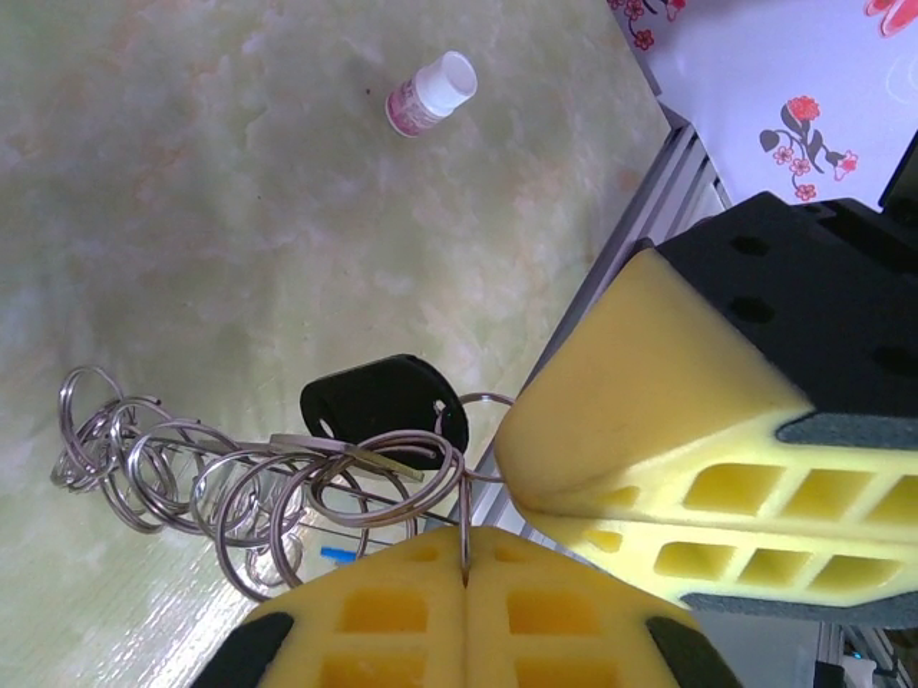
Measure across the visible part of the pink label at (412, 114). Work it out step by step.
Physical size ≈ 2.7 cm
Endpoints: (393, 90), (423, 129)
Size in the image = √((423 − 393)² + (129 − 90)²) = 49 px
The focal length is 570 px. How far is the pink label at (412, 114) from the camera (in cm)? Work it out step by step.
Depth = focal length × physical size / size in the image = 570 × 2.7 / 49 = 31.4 cm
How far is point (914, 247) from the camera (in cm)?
9.4
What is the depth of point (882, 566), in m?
0.083
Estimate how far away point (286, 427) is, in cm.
25.6
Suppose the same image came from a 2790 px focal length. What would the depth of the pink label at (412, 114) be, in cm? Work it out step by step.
Depth = focal length × physical size / size in the image = 2790 × 2.7 / 49 = 153.7 cm
